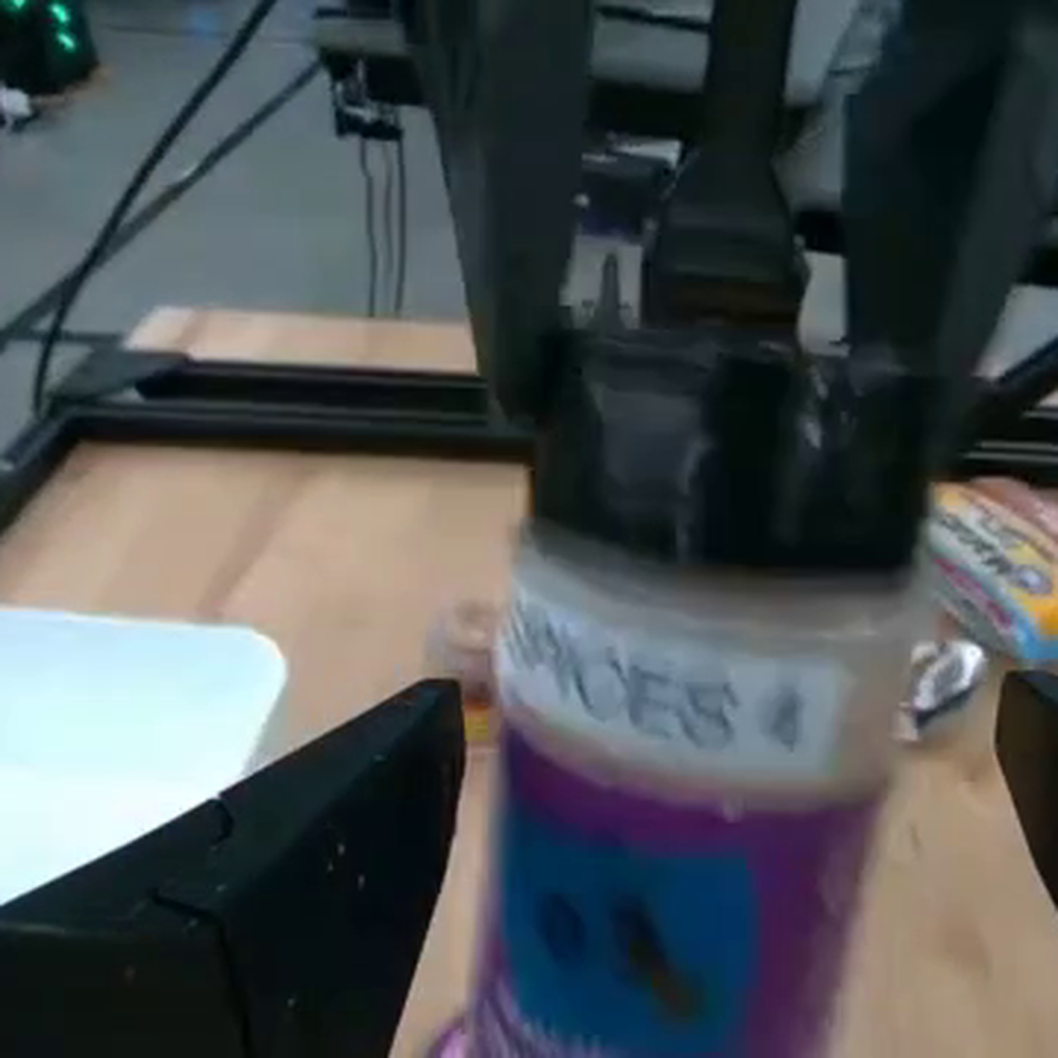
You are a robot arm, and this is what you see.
Is a finger opening of 4 cm too small for the black lid? (yes/no) Answer: No.
Is it left or right that the black lid needs to move in order to be horizontally centred in the image? Answer: Left.
Image-space vertical direction needed to move the black lid onto the purple label: up or down? Answer: Down.
